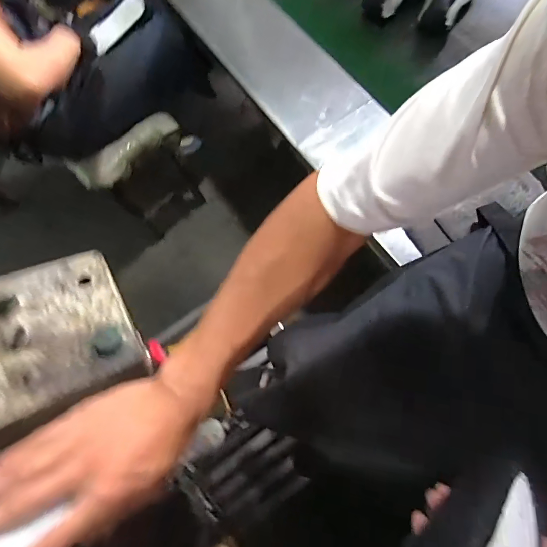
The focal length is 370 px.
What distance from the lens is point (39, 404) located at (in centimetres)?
61.4

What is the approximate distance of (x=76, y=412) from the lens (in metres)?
0.367

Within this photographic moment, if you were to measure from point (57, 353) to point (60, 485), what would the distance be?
14.18 inches

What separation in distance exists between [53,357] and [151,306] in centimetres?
97.6

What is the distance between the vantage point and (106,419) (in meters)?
0.358

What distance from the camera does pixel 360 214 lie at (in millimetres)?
302

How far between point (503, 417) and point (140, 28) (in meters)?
1.250

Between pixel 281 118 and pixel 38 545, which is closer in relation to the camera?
pixel 38 545

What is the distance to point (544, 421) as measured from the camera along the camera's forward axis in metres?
0.509

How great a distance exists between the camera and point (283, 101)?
2.792 ft

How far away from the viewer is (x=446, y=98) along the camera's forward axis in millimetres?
239

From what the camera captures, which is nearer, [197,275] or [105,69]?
[105,69]

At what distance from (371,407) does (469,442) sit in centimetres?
14.7

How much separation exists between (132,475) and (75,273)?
47.0 centimetres

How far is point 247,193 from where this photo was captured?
1491 mm

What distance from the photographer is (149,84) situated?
3.817 ft

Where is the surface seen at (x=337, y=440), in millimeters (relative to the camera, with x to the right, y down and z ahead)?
(102, 248, 590)

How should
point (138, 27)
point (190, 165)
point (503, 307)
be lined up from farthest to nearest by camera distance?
point (190, 165) → point (138, 27) → point (503, 307)

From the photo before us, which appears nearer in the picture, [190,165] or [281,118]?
[281,118]

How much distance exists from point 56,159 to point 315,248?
1.123 meters

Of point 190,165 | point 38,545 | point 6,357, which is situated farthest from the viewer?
point 190,165

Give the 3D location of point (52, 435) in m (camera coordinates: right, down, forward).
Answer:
(-0.181, 0.132, 0.353)

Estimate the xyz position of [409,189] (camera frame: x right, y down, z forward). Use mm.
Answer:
(104, -65, 267)
